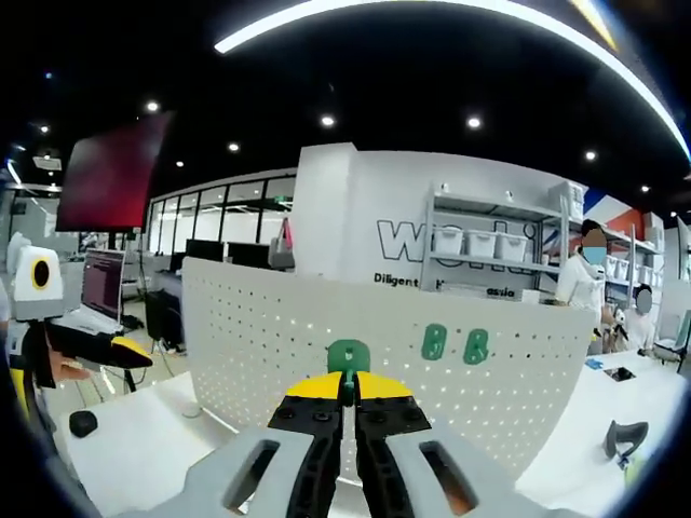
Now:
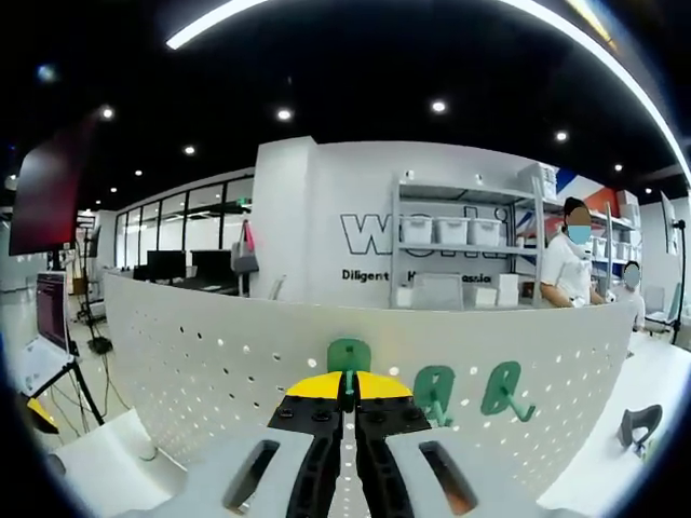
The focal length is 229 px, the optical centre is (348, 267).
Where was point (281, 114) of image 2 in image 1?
[324, 121]
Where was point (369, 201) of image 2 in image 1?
[405, 209]
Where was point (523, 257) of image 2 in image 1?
[547, 274]
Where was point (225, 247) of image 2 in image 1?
[262, 242]
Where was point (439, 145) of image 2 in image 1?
[475, 159]
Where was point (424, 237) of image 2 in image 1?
[454, 248]
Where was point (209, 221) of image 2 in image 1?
[247, 216]
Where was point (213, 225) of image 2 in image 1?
[251, 219]
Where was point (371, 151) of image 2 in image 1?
[410, 161]
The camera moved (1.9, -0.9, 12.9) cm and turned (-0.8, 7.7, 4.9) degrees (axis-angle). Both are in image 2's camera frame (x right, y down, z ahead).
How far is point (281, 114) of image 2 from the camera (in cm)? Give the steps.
Same point in image 1: (324, 121)
Lens distortion: too large to triangulate
Depth ≈ 188.9 cm
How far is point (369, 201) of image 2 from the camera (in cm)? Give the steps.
Same point in image 1: (405, 209)
Lens distortion: small
With the camera's turn undone = (405, 209) rotated by (0.8, -7.7, -4.9) degrees = (368, 204)
Parallax in y = 204 − 201 = 3 px, too small to triangulate
Depth ≈ 252.3 cm
